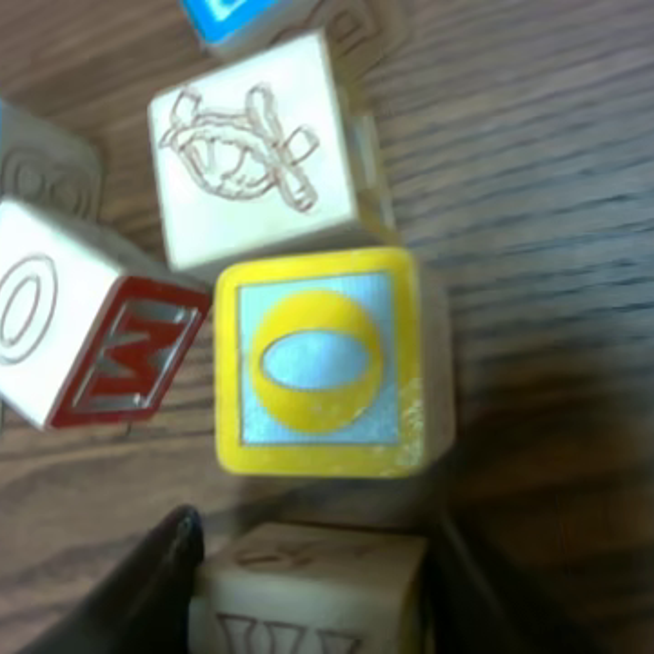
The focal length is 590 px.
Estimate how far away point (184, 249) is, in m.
0.090
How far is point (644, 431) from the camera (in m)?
0.093
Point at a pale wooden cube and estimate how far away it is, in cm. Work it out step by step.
Location: (271, 178)
Endpoints: (244, 62), (284, 254)
Size in pixels = √((284 − 244)² + (254 − 62)²) = 196 px
Actual size ≈ 3.1 cm
Depth = focal length × actual size / size in pixels = 590 × 3.1 / 196 = 9.3 cm
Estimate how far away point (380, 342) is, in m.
0.077
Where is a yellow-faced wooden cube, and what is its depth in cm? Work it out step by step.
Location: (335, 387)
Endpoints: (332, 254), (336, 477)
Size in pixels = √((336 − 332)² + (477 − 254)²) = 223 px
Actual size ≈ 3.0 cm
Depth = focal length × actual size / size in pixels = 590 × 3.0 / 223 = 7.9 cm
